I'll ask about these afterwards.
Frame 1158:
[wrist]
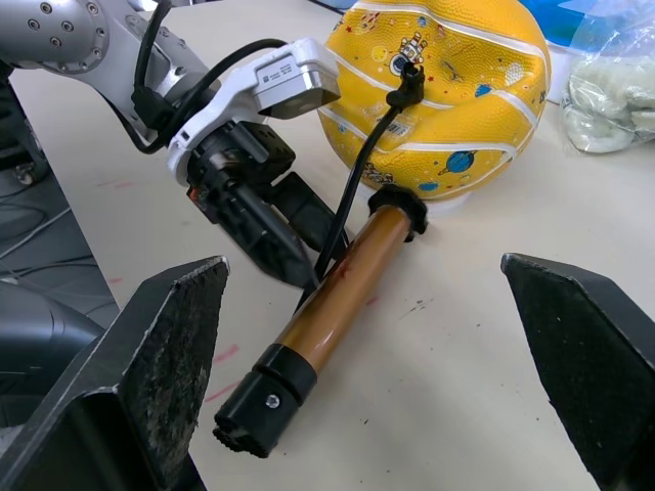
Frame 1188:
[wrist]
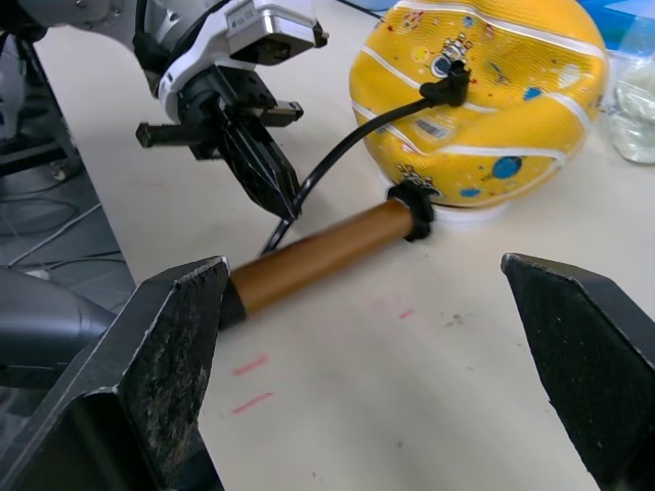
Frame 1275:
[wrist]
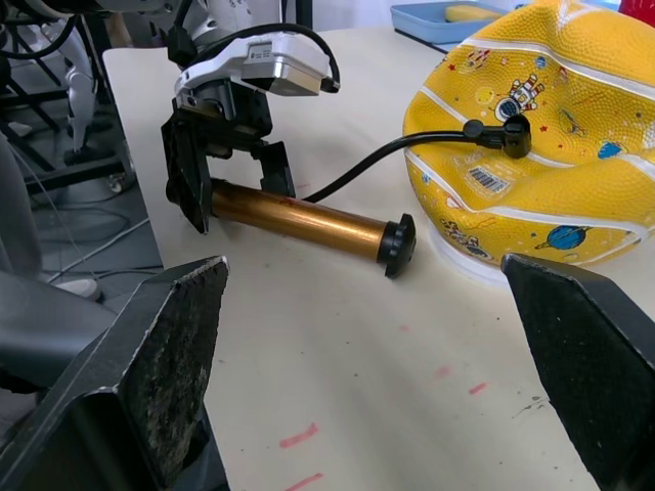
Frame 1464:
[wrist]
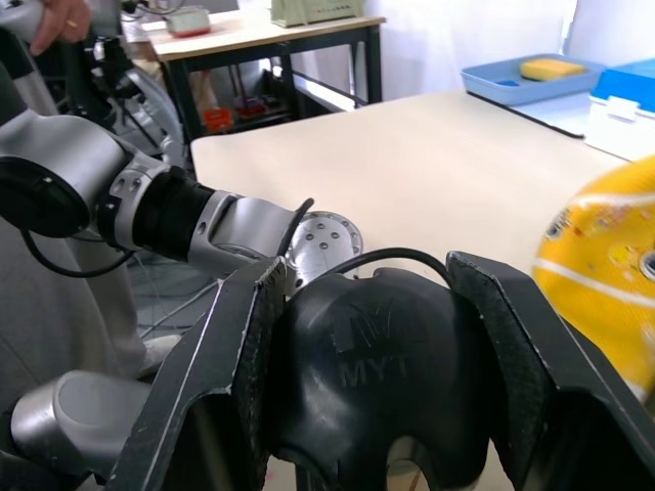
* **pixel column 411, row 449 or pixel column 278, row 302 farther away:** pixel column 278, row 302
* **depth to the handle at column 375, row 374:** 2.7 in
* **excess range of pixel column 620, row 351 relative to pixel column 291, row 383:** 5.7 in
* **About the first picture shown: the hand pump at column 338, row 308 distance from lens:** 8.4 in
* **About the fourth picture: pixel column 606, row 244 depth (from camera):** 9.1 in
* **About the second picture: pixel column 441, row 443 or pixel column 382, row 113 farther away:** pixel column 382, row 113
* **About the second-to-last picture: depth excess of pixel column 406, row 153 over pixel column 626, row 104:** 2.6 in
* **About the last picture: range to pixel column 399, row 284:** 3.2 in
